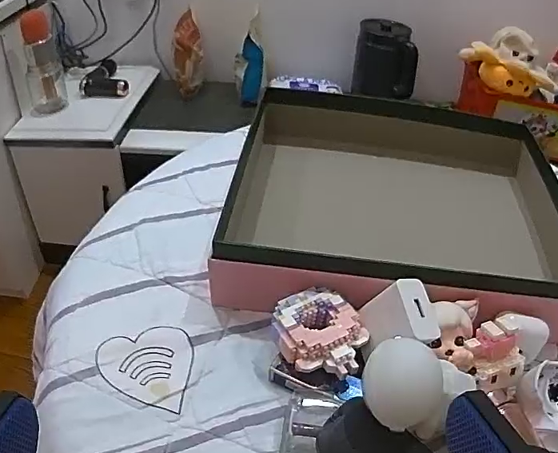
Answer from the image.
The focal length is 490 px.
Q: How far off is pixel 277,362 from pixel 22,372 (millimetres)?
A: 1025mm
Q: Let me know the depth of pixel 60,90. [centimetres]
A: 111.0cm
